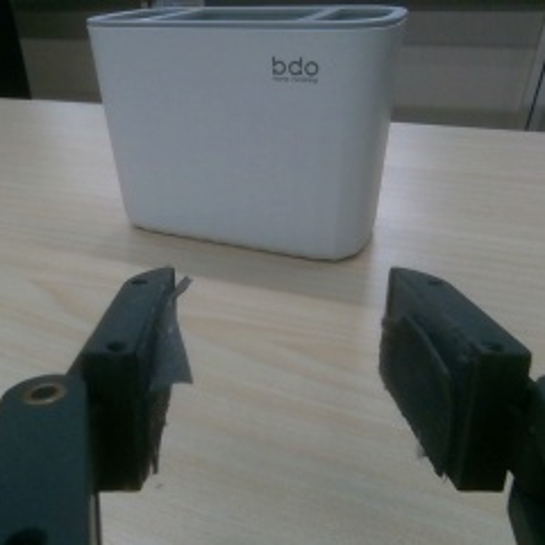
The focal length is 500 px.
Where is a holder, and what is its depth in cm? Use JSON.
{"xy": [250, 123], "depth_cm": 22.8}
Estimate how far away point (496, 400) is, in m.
0.070
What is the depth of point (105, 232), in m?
0.293
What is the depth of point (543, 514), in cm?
6.5
